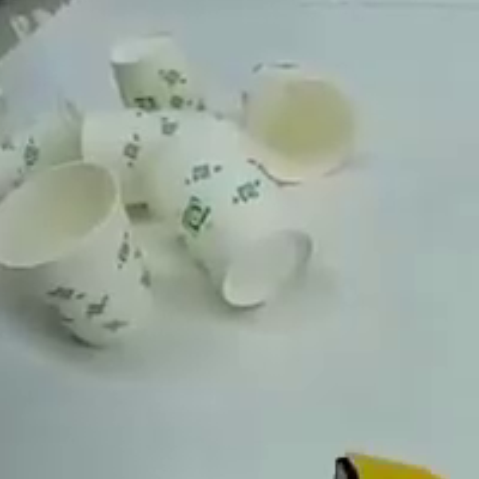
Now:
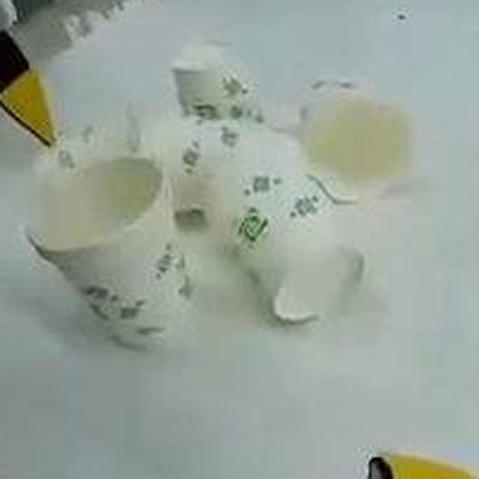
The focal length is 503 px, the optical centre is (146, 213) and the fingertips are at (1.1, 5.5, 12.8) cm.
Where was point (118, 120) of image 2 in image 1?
[63, 118]
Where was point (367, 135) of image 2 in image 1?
[309, 115]
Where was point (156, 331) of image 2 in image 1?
[121, 325]
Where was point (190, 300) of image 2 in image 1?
[149, 289]
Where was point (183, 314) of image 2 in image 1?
[136, 309]
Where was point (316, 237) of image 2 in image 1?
[261, 222]
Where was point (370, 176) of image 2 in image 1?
[314, 155]
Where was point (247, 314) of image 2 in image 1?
[199, 303]
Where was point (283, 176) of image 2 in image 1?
[224, 162]
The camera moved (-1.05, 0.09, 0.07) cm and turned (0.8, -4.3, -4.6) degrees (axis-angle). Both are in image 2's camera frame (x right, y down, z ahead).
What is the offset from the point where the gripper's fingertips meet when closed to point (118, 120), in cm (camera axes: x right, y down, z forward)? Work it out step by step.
Match in image 1: (63, 118)
Lens distortion: too large to triangulate
Depth: about 36.5 cm
Right of the camera = (x - centre x) * depth / focal length = (118 - 146) * 36.5 / 503 = -2.0 cm
Down from the camera = (y - centre y) * depth / focal length = (120 - 213) * 36.5 / 503 = -6.7 cm
Offset = (right, down, depth) - fingertips = (-2.0, -6.7, 36.5) - (1.1, 5.5, 12.8) = (-3.1, -12.2, 23.7) cm
Is that point where the fingertips would close? no
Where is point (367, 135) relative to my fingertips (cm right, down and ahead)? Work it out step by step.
Match in image 1: (309, 115)
Lens distortion: too large to triangulate
Depth: about 29.7 cm
Right of the camera: about 14.2 cm
Down from the camera: about -5.0 cm
Offset = (right, down, depth) - fingertips = (14.2, -5.0, 29.7) - (1.1, 5.5, 12.8) = (13.1, -10.5, 16.9) cm
Is that point where the fingertips would close? no
